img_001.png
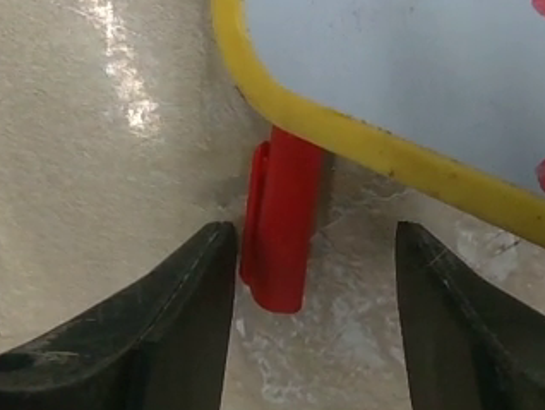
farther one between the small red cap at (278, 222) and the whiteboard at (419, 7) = small red cap
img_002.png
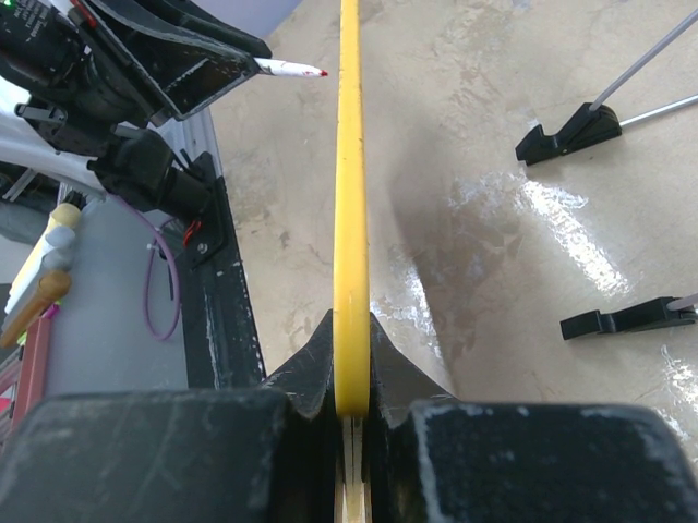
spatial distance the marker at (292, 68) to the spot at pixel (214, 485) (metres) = 0.29
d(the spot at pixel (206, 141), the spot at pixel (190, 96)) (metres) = 0.40
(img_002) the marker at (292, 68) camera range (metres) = 0.28
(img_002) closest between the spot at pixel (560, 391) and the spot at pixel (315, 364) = spot at pixel (315, 364)
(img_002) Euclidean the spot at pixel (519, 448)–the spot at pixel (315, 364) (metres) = 0.07
